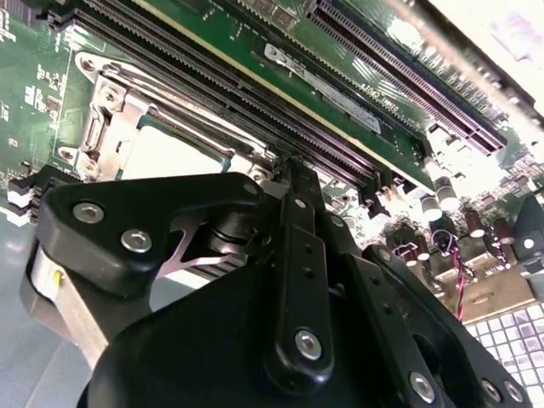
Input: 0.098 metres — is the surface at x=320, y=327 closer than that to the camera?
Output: yes
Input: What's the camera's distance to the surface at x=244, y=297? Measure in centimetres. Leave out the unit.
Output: 7.8
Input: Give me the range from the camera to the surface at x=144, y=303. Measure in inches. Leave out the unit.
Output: 2.9
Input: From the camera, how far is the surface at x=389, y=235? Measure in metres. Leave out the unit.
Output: 0.186
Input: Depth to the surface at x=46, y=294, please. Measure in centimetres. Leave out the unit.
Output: 7.9
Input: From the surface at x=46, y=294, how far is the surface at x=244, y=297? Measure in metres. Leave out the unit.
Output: 0.047
